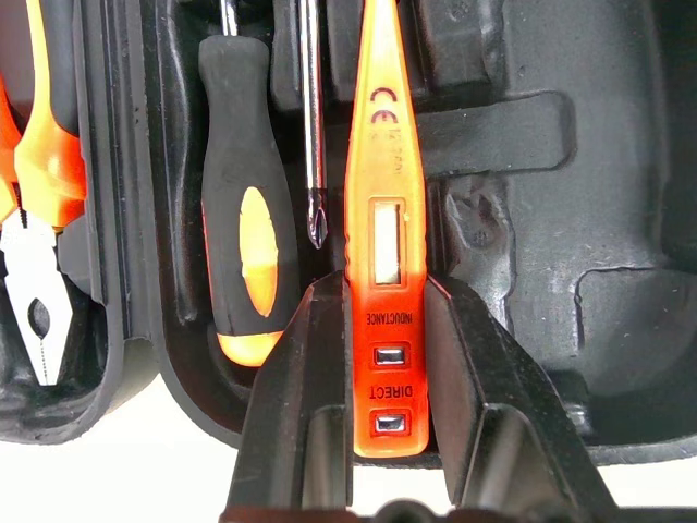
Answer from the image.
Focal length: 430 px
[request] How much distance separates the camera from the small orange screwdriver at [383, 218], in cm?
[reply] 9.0 centimetres
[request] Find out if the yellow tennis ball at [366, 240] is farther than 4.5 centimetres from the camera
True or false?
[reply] I don't see the yellow tennis ball anywhere in the frame.
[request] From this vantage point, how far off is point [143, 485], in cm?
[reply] 14.2 centimetres
